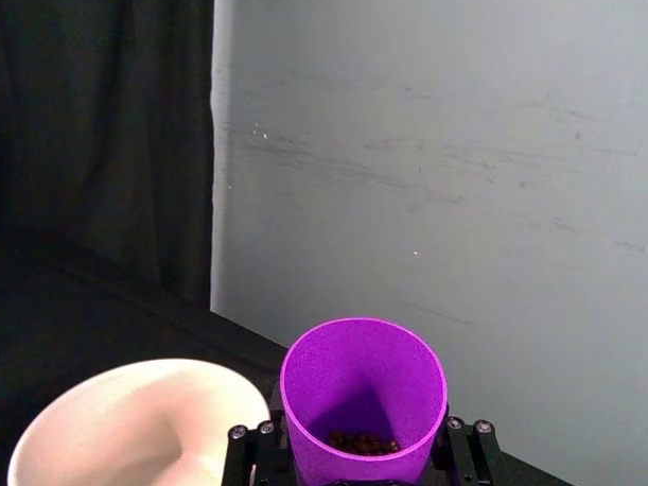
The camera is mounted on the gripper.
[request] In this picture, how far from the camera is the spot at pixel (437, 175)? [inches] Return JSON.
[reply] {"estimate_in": 25.1}
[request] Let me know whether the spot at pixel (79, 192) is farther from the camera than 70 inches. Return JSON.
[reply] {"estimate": false}
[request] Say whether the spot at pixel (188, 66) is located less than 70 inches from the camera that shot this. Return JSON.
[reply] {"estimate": true}
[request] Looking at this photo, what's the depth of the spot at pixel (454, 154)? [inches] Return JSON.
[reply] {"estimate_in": 24.3}
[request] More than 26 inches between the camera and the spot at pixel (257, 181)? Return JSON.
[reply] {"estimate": true}
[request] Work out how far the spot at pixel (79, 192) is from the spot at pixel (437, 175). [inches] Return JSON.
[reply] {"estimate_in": 24.9}
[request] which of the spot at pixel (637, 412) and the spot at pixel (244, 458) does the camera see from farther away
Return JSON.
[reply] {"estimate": "spot at pixel (637, 412)"}
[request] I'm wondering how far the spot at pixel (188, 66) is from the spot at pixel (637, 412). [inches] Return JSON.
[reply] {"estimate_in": 35.6}
